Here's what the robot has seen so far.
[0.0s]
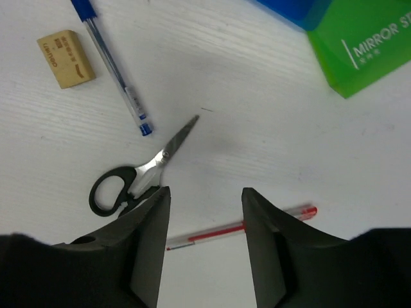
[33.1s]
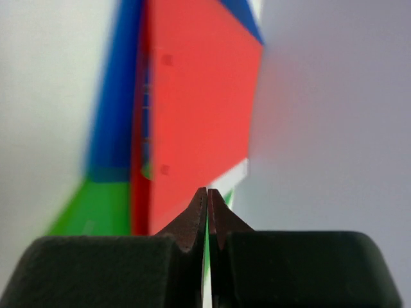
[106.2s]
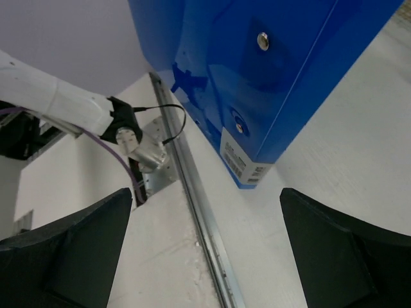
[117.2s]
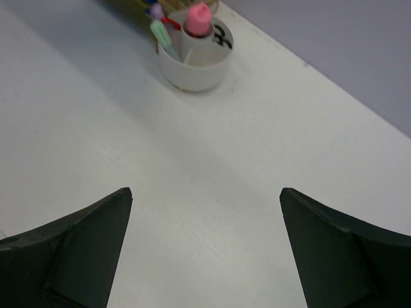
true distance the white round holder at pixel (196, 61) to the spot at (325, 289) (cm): 46.2
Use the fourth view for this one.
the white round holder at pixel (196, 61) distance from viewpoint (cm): 48.7
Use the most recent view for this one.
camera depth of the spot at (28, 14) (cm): 55.7
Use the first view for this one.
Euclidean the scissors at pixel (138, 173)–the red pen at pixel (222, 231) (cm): 9.1
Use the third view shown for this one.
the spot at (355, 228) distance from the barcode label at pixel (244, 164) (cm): 15.4
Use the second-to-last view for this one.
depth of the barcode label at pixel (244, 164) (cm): 23.6
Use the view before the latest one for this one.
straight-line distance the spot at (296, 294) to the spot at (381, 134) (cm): 27.1
